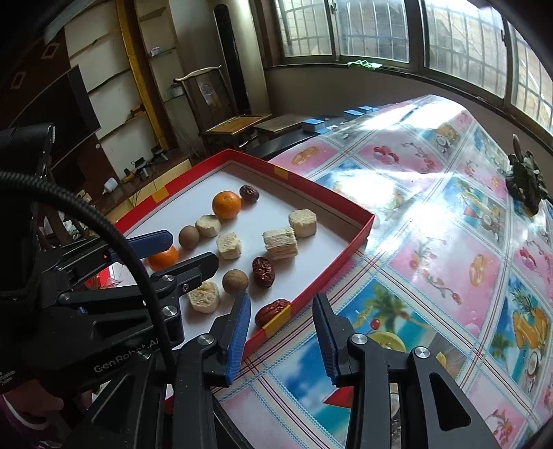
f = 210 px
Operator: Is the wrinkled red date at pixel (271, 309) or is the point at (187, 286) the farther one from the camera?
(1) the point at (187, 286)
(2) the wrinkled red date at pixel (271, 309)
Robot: (2)
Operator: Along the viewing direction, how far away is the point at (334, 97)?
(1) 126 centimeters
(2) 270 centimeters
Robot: (1)
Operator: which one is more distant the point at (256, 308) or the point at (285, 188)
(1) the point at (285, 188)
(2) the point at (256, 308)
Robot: (1)
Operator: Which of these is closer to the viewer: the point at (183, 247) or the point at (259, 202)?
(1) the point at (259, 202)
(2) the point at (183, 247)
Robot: (2)
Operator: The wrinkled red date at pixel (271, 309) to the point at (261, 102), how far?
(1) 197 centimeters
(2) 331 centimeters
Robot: (1)
